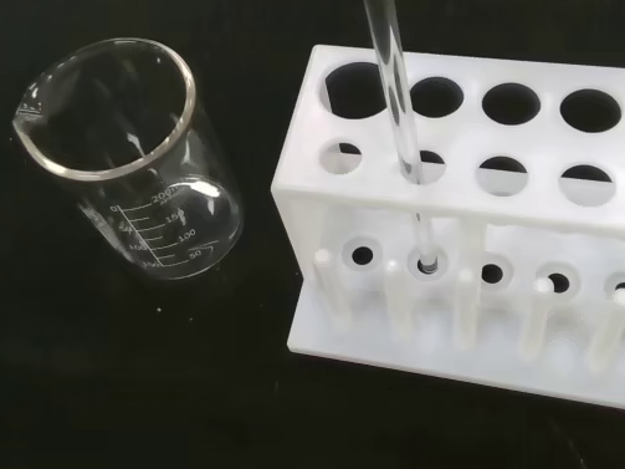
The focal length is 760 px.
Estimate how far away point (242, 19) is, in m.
0.44
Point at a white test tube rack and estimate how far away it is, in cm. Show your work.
Location: (594, 290)
Endpoints: (502, 386), (527, 63)
Span in pixels = √((527 - 502)² + (386 - 63)²) = 324 px
True span ≈ 13.1 cm
Distance = focal length × true span / span in pixels = 760 × 13.1 / 324 = 30.7 cm
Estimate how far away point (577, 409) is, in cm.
30.5
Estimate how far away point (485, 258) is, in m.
0.34
